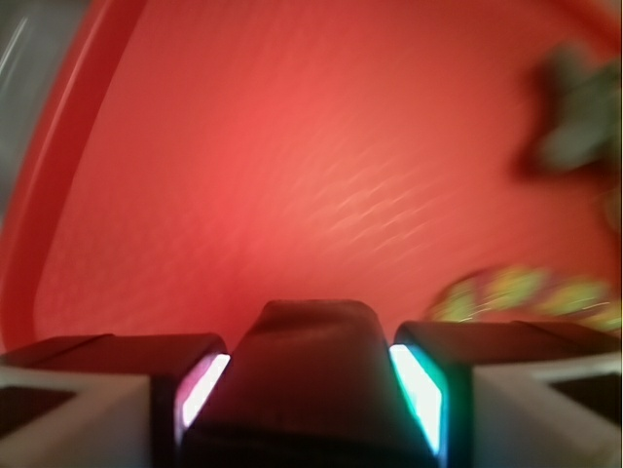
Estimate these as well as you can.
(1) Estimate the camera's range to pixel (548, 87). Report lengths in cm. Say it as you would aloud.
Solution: sixteen centimetres
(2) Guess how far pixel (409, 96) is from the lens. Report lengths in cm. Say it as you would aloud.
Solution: sixteen centimetres
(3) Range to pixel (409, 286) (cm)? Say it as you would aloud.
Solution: sixteen centimetres
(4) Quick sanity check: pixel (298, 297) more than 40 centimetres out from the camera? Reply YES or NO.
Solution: NO
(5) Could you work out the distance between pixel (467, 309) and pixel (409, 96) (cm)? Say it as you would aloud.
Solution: eleven centimetres
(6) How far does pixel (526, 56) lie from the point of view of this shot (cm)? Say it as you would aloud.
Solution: sixteen centimetres
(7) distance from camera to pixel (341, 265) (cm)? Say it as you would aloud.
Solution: sixteen centimetres
